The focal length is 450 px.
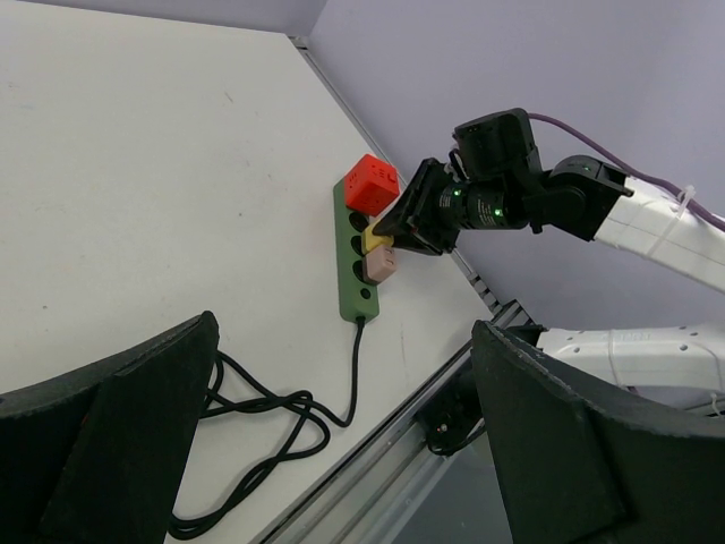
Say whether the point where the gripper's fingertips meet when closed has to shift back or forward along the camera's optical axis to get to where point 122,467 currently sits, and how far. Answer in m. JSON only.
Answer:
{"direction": "back", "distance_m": 0.057}

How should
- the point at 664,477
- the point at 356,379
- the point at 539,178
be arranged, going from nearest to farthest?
the point at 664,477 → the point at 539,178 → the point at 356,379

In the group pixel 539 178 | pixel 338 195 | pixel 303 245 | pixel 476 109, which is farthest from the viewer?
pixel 476 109

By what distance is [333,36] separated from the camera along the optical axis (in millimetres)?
922

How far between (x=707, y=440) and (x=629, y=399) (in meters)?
0.037

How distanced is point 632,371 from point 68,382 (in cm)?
51.7

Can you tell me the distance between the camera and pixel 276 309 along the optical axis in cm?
54.3

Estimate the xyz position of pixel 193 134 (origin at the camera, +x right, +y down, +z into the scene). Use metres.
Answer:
(-0.233, -0.195, 0.612)

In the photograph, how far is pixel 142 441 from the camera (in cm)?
10.0

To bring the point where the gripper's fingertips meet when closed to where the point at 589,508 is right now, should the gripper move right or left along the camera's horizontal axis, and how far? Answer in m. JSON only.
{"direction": "right", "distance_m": 0.044}

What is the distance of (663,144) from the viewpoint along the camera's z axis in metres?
0.634

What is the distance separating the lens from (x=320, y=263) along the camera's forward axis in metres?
0.622

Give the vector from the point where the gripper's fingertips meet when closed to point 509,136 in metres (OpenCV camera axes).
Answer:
(0.150, -0.152, 0.278)

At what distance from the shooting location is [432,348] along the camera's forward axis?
2.177ft

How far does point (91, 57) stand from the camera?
581mm

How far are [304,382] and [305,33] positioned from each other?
77.9 cm

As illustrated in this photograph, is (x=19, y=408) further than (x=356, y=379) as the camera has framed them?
No

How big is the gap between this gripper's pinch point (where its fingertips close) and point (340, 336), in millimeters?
433

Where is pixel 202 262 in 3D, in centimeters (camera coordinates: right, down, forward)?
(-18.5, -1.5, 51.8)

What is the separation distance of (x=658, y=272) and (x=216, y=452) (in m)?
0.682

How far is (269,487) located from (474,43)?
2.430 ft

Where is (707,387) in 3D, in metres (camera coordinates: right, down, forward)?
(0.337, 0.109, 0.427)

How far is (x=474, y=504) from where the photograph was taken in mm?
555

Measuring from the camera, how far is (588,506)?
73 millimetres

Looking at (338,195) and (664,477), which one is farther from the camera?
(338,195)

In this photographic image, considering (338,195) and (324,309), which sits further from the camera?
(338,195)

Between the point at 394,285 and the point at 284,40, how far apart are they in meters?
0.557
